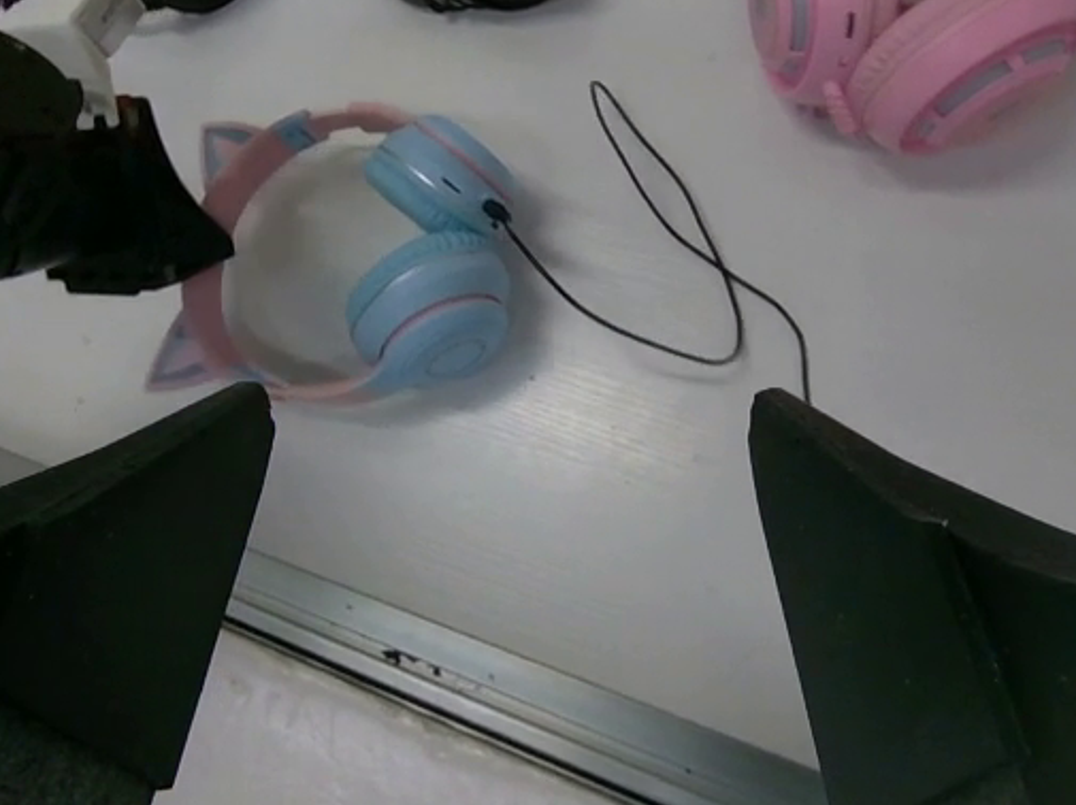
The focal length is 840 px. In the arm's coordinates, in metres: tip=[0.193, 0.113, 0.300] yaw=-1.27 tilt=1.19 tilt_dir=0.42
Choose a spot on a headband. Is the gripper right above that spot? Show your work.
Headband: at (243, 154)
Where the gripper would land: (706, 503)
Error right in the picture ≈ -0.253 m
Error up in the picture ≈ 0.202 m
Picture right, in the arm's axes = (cos(yaw), sin(yaw)) = (cos(-1.27), sin(-1.27)) = (0.296, -0.955)
Picture up, in the arm's axes = (-sin(yaw), cos(yaw)) = (0.955, 0.296)
Move = error right × picture right + error up × picture up = -0.253 × (0.296, -0.955) + 0.202 × (0.955, 0.296) = (0.118, 0.301) m
Goal = tip + move = (0.193, 0.113) + (0.118, 0.301) = (0.311, 0.414) m
Distance to move = √(0.118² + 0.301²) = 0.323 m
Lined up (within 0.02 m)? 0.323 ≥ 0.02, so no
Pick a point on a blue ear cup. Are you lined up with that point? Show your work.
Blue ear cup: at (427, 318)
Where the gripper would land: (706, 503)
Error right in the picture ≈ -0.121 m
Error up in the picture ≈ 0.086 m
Picture right, in the arm's axes = (cos(yaw), sin(yaw)) = (cos(-1.27), sin(-1.27)) = (0.296, -0.955)
Picture up, in the arm's axes = (-sin(yaw), cos(yaw)) = (0.955, 0.296)
Move = error right × picture right + error up × picture up = -0.121 × (0.296, -0.955) + 0.086 × (0.955, 0.296) = (0.046, 0.141) m
Goal = tip + move = (0.193, 0.113) + (0.046, 0.141) = (0.239, 0.254) m
Distance to move = √(0.046² + 0.141²) = 0.148 m
Lined up (within 0.02 m)? 0.148 ≥ 0.02, so no
